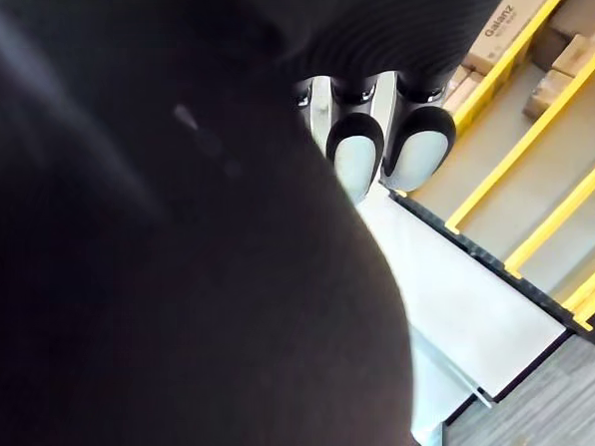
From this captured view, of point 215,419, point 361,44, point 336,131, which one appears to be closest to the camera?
point 215,419

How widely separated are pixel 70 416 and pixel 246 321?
2.2 centimetres

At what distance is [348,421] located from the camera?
0.154ft

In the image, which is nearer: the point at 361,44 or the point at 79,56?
the point at 79,56

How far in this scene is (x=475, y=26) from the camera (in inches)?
3.07

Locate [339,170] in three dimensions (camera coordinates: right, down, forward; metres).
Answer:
(0.014, -0.018, 0.102)

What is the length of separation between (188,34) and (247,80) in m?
0.010

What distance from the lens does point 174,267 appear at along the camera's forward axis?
42 mm

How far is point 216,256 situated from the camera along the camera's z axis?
0.047 metres

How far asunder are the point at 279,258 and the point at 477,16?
0.238 ft

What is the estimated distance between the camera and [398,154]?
0.354ft

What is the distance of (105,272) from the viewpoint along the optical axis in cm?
3.9

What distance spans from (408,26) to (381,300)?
56mm

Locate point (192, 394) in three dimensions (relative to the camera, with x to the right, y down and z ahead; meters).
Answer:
(-0.013, 0.021, 0.036)

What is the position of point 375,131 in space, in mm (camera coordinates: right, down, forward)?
(26, -30, 101)

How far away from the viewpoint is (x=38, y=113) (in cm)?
4.0

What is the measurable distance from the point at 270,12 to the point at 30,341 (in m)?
0.052

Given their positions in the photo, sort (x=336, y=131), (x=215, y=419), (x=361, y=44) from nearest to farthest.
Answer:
1. (x=215, y=419)
2. (x=361, y=44)
3. (x=336, y=131)

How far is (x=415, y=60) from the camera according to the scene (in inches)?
3.02

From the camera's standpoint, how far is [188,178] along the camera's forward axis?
0.046m
